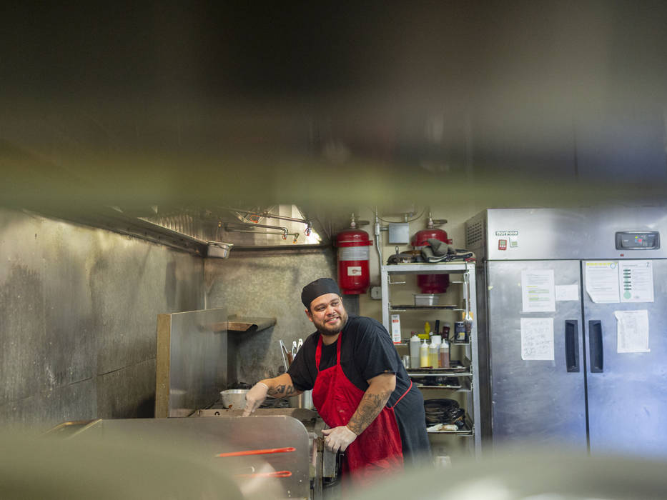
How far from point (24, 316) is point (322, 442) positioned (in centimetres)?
130

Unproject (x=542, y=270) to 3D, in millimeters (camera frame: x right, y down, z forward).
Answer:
(1586, 155, 3840)

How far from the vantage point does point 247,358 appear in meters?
4.31

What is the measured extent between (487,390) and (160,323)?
2.70 m

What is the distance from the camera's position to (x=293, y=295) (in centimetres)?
433

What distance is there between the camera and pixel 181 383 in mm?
2479

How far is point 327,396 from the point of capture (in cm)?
260

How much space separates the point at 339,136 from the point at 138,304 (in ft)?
9.27

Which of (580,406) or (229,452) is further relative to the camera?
(580,406)

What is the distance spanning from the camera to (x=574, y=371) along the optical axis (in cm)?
382

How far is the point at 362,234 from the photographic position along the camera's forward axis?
13.9 feet

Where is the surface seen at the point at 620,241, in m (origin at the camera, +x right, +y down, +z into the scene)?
(2.09, -0.07, 3.69)

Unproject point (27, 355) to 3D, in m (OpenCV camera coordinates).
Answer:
(-1.10, 0.38, 1.83)

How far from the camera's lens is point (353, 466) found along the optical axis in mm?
2467

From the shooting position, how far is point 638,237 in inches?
143

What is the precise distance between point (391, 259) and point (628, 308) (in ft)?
5.94

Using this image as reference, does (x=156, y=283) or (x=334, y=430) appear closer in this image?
(x=334, y=430)

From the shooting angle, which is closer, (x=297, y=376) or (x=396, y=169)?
(x=396, y=169)

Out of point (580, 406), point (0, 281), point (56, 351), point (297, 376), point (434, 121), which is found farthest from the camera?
point (580, 406)

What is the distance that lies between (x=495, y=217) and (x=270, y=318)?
199cm

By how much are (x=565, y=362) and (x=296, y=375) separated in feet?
7.30

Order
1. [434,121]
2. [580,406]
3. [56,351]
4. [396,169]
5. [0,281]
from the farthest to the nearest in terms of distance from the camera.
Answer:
[580,406] → [56,351] → [0,281] → [396,169] → [434,121]

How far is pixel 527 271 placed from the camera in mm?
3850
